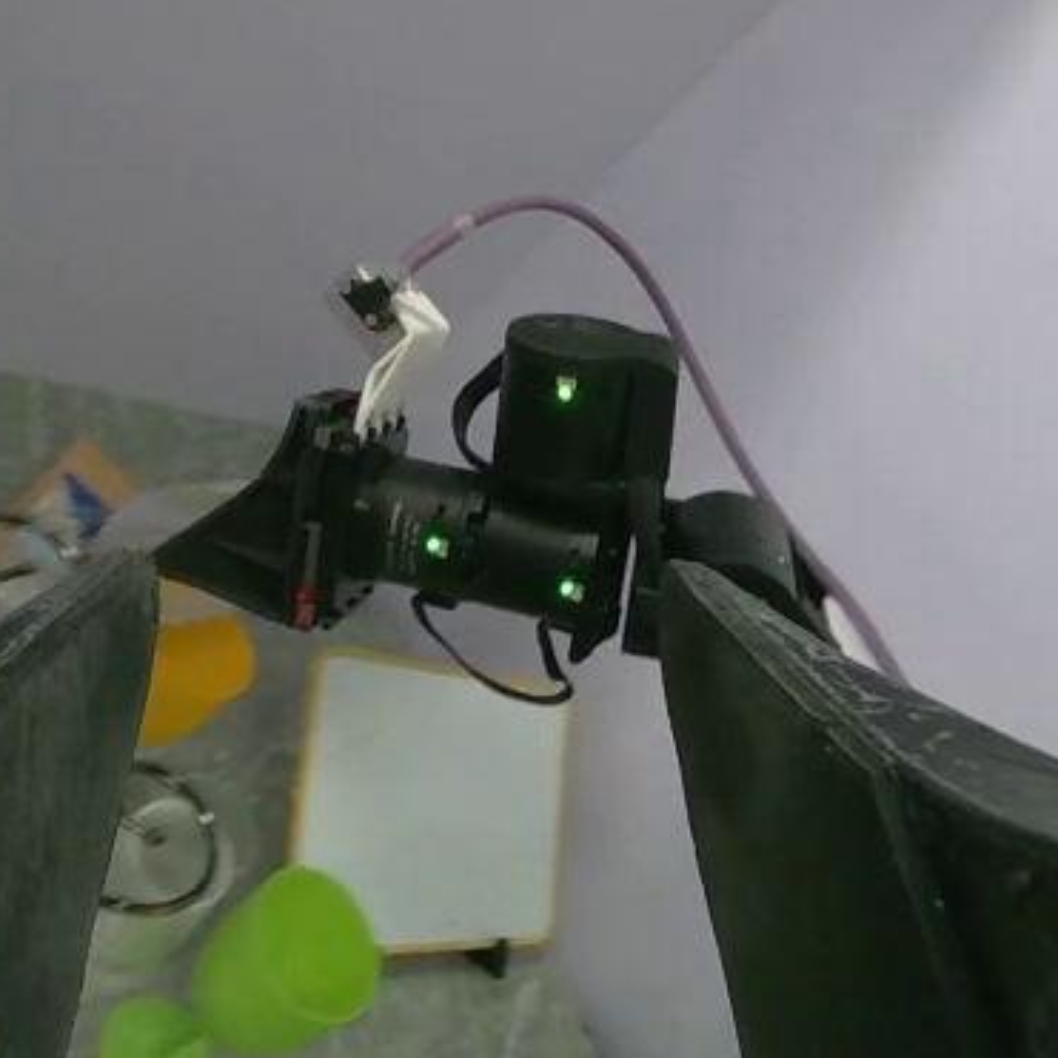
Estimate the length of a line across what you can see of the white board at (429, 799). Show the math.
True size ~ 20.8 cm
Edges: (417, 950), (440, 669)
Apparent size = sqrt((440 - 417)**2 + (950 - 669)**2) = 282 px
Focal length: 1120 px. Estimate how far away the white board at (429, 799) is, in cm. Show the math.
Depth = focal length * true size / apparent size = 1120 * 20.8 / 282 = 82.6 cm
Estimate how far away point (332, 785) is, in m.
0.791
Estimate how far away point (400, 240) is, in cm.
105.8
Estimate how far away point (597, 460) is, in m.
0.431
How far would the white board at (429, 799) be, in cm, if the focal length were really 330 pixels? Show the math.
Depth = focal length * true size / apparent size = 330 * 20.8 / 282 = 24.3 cm
